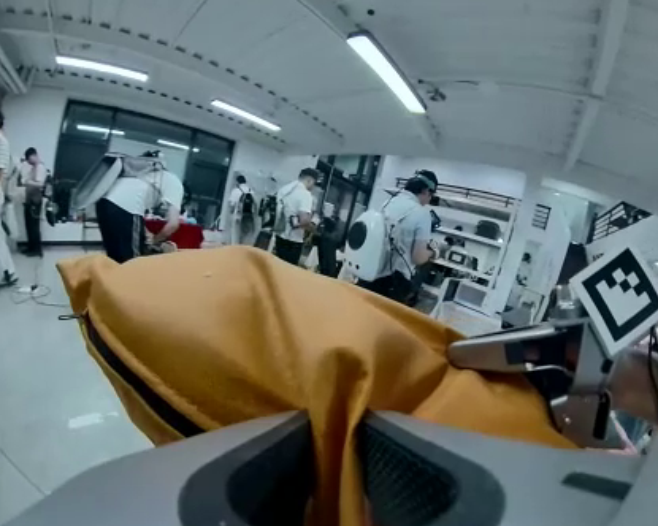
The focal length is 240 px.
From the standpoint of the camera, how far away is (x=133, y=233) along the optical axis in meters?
1.39

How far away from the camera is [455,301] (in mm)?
2246

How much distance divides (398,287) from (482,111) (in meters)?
2.55

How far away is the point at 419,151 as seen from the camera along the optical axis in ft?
12.38

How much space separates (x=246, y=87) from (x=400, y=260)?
331.4cm

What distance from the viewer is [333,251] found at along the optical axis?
81.27 inches

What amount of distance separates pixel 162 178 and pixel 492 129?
3.67 meters

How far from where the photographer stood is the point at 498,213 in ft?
8.63

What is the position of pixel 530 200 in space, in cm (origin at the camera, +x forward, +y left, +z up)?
(269.7, -270.4, 92.8)

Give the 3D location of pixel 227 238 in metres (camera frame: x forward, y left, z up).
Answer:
(5.021, 2.197, 0.568)

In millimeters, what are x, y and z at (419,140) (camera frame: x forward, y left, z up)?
(3731, -1486, 2078)

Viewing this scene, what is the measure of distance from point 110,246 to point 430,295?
3378 mm

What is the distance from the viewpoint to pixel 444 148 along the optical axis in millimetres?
3506

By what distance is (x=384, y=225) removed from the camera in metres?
1.41

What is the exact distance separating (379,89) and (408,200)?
2.05 metres

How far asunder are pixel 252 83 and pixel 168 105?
1992 mm

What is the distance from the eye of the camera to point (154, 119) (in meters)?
3.63

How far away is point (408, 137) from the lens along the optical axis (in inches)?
147.84
